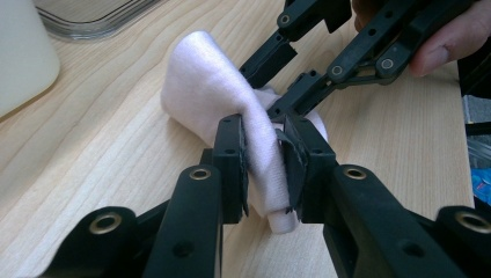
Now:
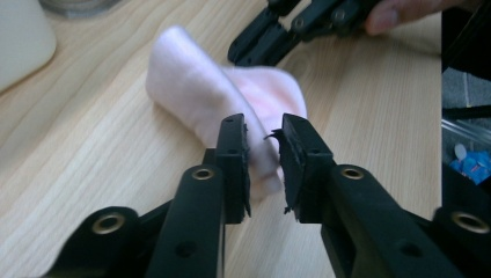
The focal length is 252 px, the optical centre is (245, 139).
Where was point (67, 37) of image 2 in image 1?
[71, 60]
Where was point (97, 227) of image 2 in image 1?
on the gripper
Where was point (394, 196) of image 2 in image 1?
hidden
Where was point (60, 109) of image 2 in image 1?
[61, 139]
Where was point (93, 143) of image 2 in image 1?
[96, 178]
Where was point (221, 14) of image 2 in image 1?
[232, 35]
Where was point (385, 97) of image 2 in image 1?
[406, 124]
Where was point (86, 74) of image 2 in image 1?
[90, 100]
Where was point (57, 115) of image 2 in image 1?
[57, 146]
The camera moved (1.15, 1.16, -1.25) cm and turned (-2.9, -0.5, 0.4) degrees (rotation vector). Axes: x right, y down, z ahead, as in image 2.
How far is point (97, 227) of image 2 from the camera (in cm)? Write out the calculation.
Match in image 1: it moves with the camera, so can't triangulate
Depth ≈ 5.0 cm
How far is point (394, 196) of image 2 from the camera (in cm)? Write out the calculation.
Match in image 1: hidden, so can't triangulate
Depth ≈ 15.3 cm
